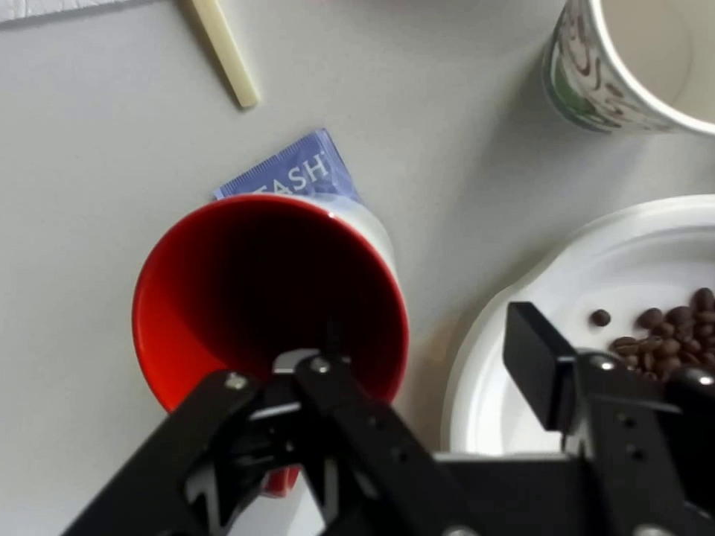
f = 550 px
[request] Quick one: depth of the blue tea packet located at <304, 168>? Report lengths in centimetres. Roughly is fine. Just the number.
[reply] 26
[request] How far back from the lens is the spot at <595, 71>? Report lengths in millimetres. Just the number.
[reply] 162
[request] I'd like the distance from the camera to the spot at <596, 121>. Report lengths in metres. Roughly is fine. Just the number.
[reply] 0.20
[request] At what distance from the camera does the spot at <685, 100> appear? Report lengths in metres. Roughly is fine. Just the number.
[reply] 0.23
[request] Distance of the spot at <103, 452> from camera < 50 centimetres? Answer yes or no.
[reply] yes
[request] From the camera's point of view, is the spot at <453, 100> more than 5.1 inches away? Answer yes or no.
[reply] yes
